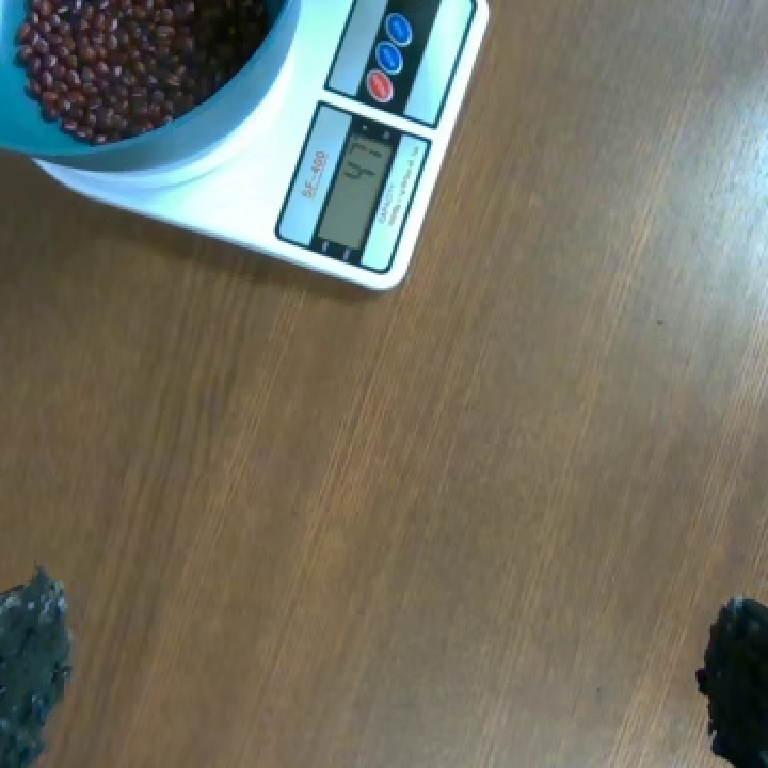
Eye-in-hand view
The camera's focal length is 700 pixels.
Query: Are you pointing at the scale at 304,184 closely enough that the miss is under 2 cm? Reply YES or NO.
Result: NO
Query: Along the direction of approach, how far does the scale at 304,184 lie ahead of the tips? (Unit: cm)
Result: approx. 25.7 cm
